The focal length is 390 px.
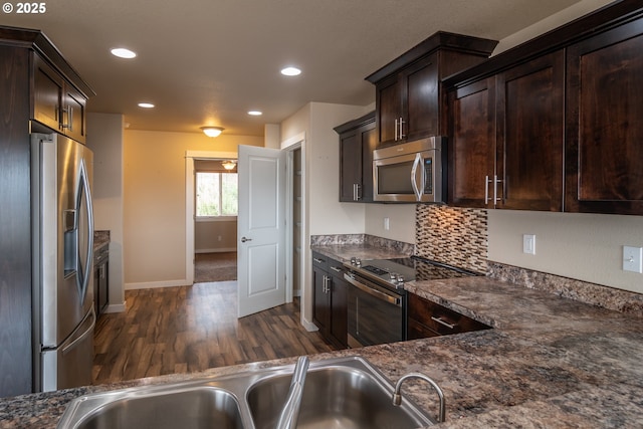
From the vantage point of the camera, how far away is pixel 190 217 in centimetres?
617

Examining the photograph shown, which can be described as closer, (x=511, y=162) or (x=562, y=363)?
(x=562, y=363)

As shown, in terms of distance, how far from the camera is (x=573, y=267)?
6.66 ft

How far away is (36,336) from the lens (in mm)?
2066

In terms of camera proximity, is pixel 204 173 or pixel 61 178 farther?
pixel 204 173

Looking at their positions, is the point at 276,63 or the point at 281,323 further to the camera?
the point at 281,323

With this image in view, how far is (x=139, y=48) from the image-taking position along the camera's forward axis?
268 centimetres

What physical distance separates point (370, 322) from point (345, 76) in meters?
2.00

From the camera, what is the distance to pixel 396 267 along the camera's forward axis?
2.91 metres

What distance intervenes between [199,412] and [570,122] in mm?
1797

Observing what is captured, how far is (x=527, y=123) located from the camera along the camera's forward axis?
189 centimetres

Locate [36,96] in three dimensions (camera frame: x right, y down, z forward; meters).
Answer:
(-1.52, -0.63, 2.07)

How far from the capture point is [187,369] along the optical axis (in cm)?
322

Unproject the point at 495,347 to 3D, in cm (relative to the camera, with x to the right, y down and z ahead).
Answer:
(63, 48, 140)

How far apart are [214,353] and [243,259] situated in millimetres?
1276

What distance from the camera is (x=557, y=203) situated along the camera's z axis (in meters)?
1.73

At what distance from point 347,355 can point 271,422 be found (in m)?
0.32

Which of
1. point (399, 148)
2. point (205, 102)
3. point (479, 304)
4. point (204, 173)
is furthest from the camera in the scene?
point (204, 173)

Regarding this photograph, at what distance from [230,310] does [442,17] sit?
13.3 feet

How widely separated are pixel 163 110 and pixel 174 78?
53.6 inches

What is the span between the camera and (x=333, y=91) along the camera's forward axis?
377cm

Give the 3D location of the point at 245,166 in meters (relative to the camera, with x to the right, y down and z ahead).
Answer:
(-0.91, -0.58, 4.66)

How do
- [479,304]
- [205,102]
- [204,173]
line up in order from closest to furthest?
1. [479,304]
2. [205,102]
3. [204,173]
